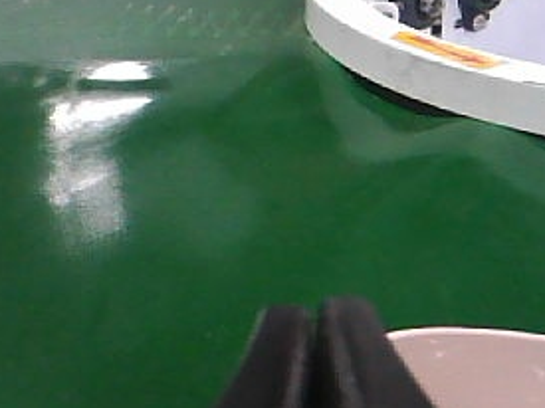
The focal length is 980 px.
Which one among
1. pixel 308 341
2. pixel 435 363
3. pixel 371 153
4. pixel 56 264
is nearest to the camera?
pixel 308 341

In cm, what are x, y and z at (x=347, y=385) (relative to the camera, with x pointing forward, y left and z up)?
(9.5, -0.7, -1.7)

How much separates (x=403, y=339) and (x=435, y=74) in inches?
13.14

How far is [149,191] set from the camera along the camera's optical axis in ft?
1.78

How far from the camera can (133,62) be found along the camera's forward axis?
0.73m

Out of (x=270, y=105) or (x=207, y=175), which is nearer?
(x=207, y=175)

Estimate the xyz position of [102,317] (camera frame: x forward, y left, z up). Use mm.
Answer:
(432, 73, -49)

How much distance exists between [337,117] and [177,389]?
0.932 feet

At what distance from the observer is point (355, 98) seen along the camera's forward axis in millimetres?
662

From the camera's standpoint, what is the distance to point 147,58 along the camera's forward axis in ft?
2.42

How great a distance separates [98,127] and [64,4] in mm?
292

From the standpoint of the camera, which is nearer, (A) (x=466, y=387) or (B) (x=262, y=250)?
(A) (x=466, y=387)

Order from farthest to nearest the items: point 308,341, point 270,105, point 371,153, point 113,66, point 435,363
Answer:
point 113,66 → point 270,105 → point 371,153 → point 435,363 → point 308,341

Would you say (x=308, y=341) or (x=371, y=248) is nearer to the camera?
(x=308, y=341)

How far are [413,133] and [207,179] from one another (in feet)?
0.45

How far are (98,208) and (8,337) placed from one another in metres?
0.12

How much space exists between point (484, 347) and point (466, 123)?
0.31 m

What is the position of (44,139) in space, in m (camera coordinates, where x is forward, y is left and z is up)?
(0.602, 0.139, 0.039)

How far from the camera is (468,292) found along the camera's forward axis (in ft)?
1.47

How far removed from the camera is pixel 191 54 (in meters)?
0.75

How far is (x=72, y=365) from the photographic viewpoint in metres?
0.40

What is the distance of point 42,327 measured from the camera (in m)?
0.42

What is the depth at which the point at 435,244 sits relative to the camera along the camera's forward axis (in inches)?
19.20
